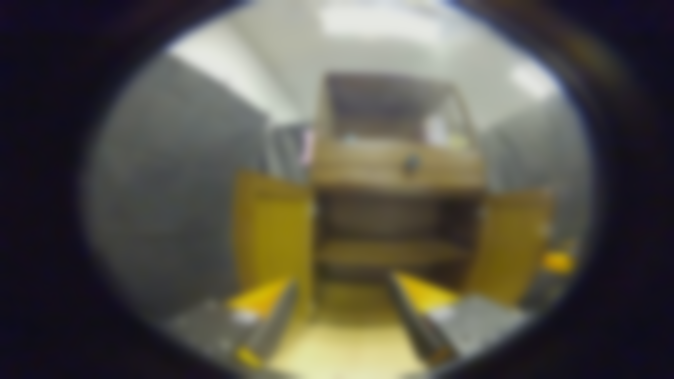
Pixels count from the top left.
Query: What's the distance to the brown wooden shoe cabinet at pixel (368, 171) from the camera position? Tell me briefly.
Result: I'd say 0.162 m.
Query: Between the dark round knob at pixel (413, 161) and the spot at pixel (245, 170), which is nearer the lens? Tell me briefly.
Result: That's the spot at pixel (245, 170).
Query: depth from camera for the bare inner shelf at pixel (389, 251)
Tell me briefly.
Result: Around 0.175 m.
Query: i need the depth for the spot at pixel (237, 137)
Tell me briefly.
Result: The camera is 0.348 m from the spot at pixel (237, 137).
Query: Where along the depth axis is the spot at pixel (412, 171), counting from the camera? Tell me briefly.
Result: Around 0.155 m.
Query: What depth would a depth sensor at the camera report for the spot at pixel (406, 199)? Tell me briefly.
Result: That's 0.250 m.
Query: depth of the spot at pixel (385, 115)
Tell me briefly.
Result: Somewhere near 0.275 m.
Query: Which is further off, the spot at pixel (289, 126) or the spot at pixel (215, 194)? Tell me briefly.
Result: The spot at pixel (289, 126) is more distant.
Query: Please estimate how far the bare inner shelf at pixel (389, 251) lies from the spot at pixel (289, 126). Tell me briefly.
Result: Roughly 0.453 m in a straight line.
